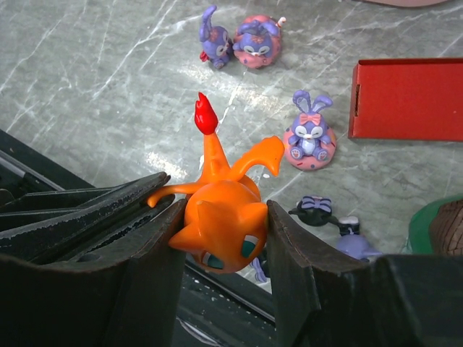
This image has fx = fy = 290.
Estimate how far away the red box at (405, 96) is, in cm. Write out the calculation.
Real size ≈ 8.4 cm
Opposite edges: (405, 59), (405, 139)
Apparent size = 139 - 59 = 80 px
Distance = focal length · real size / apparent size = 290 · 8.4 / 80 = 30.4 cm
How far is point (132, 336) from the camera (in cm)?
7.6
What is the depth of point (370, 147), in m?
0.332
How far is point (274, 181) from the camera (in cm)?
36.0
